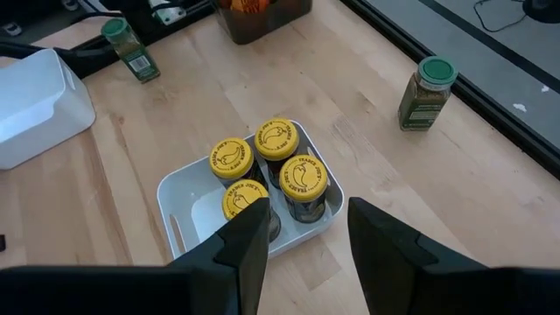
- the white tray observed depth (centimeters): 39.2
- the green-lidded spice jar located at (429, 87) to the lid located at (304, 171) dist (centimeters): 18.8
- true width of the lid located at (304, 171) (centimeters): 4.7
